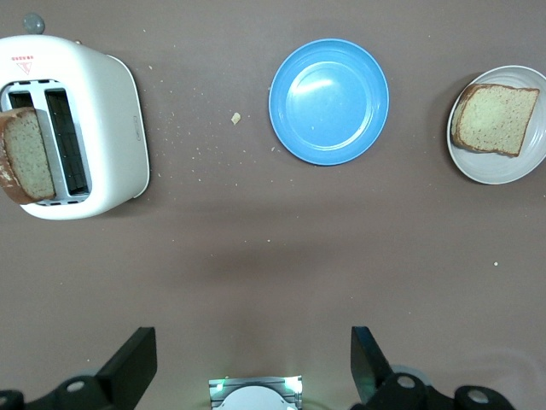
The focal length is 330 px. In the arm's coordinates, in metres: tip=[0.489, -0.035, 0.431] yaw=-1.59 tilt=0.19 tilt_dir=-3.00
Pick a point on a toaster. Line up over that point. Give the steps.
Toaster: pixel (80, 89)
Spot straight below the gripper: (261, 176)
Error right in the image ≈ -0.210 m
Error up in the image ≈ 0.140 m
Image right, in the arm's axes = (cos(yaw), sin(yaw)) = (cos(-1.59), sin(-1.59)) = (-0.019, -1.000)
Image up, in the arm's axes = (-sin(yaw), cos(yaw)) = (1.000, -0.019)
Move = error right · image right + error up · image up = -0.210 · (-0.019, -1.000) + 0.140 · (1.000, -0.019) = (0.144, 0.207) m
Target = tip + move = (0.489, -0.035) + (0.144, 0.207) = (0.633, 0.172) m
Distance to move = √(0.144² + 0.207²) = 0.252 m
Lined up already (within 0.02 m)? 0.252 ≥ 0.02, so no
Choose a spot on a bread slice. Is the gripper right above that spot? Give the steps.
Bread slice: pixel (26, 174)
Spot straight below the gripper: (261, 176)
Error right in the image ≈ -0.261 m
Error up in the image ≈ 0.048 m
Image right, in the arm's axes = (cos(yaw), sin(yaw)) = (cos(-1.59), sin(-1.59)) = (-0.019, -1.000)
Image up, in the arm's axes = (-sin(yaw), cos(yaw)) = (1.000, -0.019)
Move = error right · image right + error up · image up = -0.261 · (-0.019, -1.000) + 0.048 · (1.000, -0.019) = (0.053, 0.260) m
Target = tip + move = (0.489, -0.035) + (0.053, 0.260) = (0.542, 0.225) m
Distance to move = √(0.053² + 0.260²) = 0.265 m
Lined up (within 0.02 m)? 0.265 ≥ 0.02, so no
